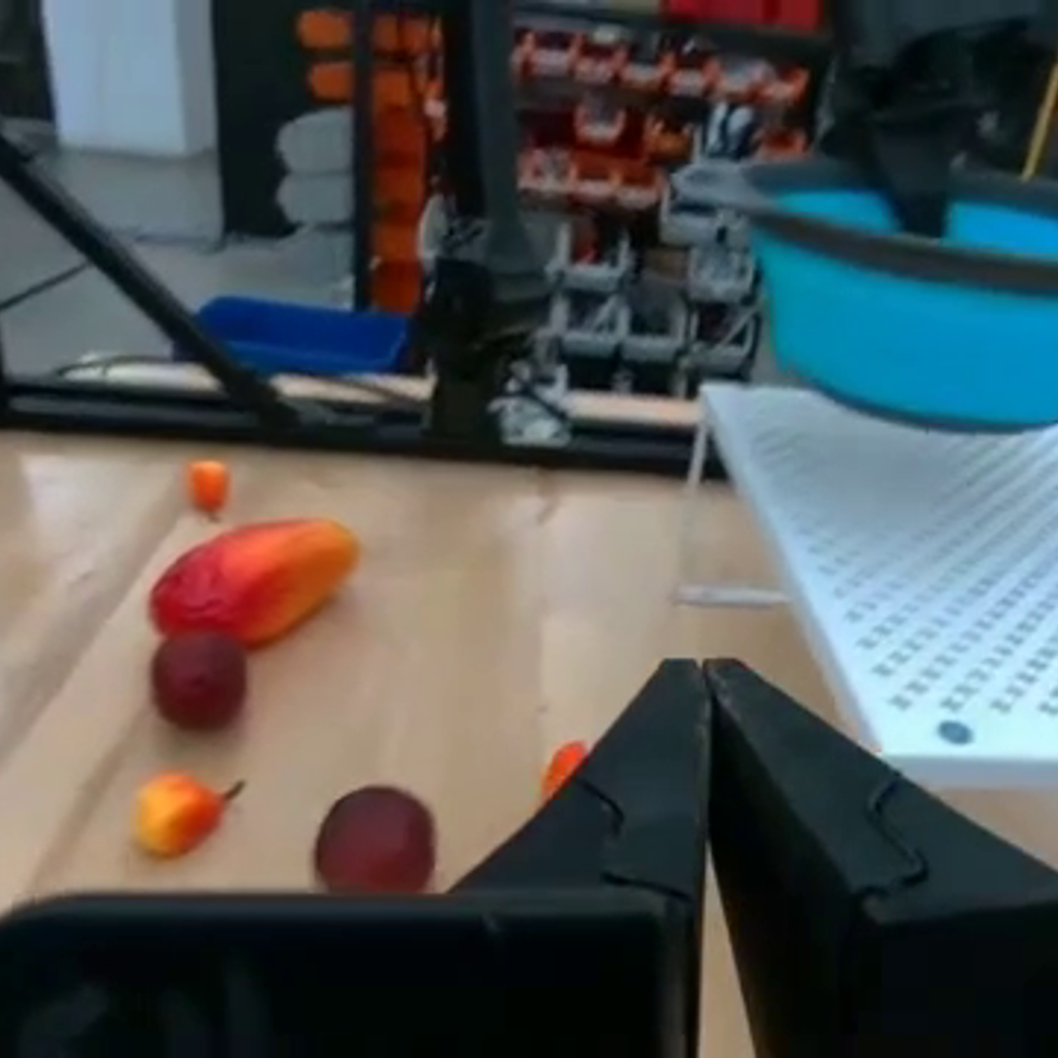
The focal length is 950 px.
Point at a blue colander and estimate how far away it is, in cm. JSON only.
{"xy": [962, 333], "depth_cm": 34.8}
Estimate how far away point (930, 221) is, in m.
0.474
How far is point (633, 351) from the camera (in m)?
2.351
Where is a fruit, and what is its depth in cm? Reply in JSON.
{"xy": [251, 583], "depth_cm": 48.5}
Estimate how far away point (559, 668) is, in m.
0.520
